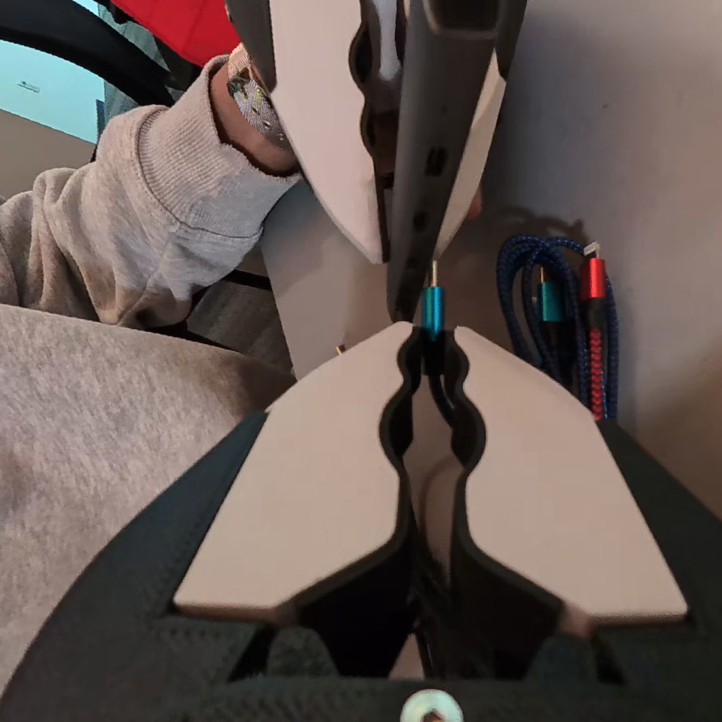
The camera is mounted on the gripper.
From where this photo was taken, how far away is pixel (174, 642)? Give it in metres. Tell me briefly.
=> Somewhere near 0.064 meters.
From where this photo was taken, how far away is pixel (392, 256)? Give it in metres. Tell me briefly.
=> Somewhere near 0.142 meters.
From where this photo was taken, how far away is pixel (468, 591)? Give it in metres. Tell me briefly.
=> Somewhere near 0.074 meters.
From where this photo was taken, how far away is pixel (529, 208)? Give it in metres. Tell me briefly.
=> Somewhere near 0.205 meters.
From where this photo was taken, how far away is pixel (236, 127)? Give it in metres. Tell me briefly.
=> Somewhere near 0.291 meters.
From where this photo was taken, how far away is pixel (300, 306)? Give it in metres. Tell me briefly.
=> Somewhere near 0.334 meters.
Calculate the distance from pixel (468, 591) to pixel (529, 208). Give it in metres. Tell me briefly.
=> About 0.170 meters apart.
Tell me how far it is between pixel (300, 306) and pixel (236, 127). Give it in metres. Tell me briefly.
=> roughly 0.103 meters
